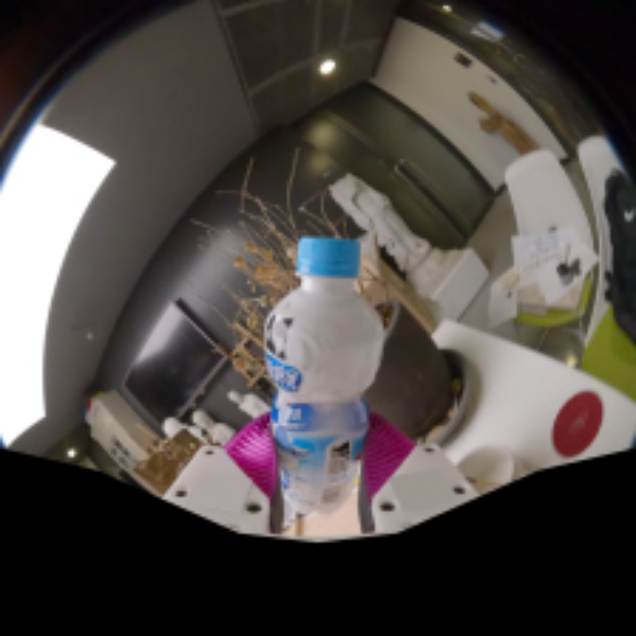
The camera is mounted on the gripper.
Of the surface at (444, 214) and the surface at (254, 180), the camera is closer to the surface at (254, 180).
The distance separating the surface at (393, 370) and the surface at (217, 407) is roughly 2.73 m.
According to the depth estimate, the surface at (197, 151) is 1.69 m from the camera.
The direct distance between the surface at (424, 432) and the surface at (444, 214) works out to 3.12 m.
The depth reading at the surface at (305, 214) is 2.39 m.
